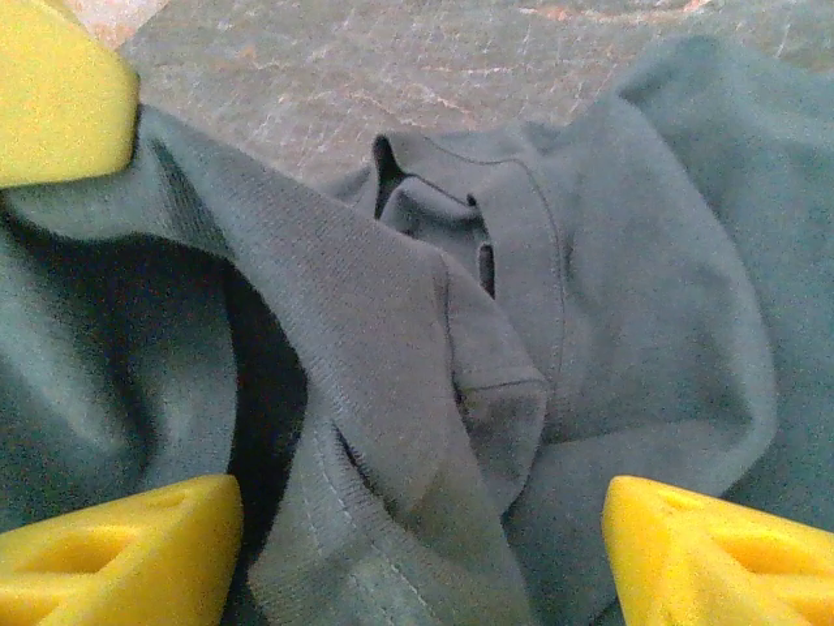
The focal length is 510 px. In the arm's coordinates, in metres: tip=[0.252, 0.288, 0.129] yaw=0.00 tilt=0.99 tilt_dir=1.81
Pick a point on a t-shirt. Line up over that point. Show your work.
T-shirt: pixel (626, 300)
Where the gripper would land: (424, 500)
Offset right in the picture ≈ 0.047 m
Offset up in the picture ≈ 0.070 m
Picture right, in the arm's axes = (cos(yaw), sin(yaw)) = (cos(0.00), sin(0.00)) = (1.000, 0.000)
Picture up, in the arm's axes = (-sin(yaw), cos(yaw)) = (0.000, 1.000)
Move = offset right × picture right + offset up × picture up = 0.047 × (1.000, 0.000) + 0.070 × (0.000, 1.000) = (0.047, 0.070) m
Goal = tip + move = (0.252, 0.288) + (0.047, 0.070) = (0.299, 0.358) m
Distance to move = √(0.047² + 0.070²) = 0.084 m
Lined up before moving (within 0.02 m)? 0.084 ≥ 0.02, so no
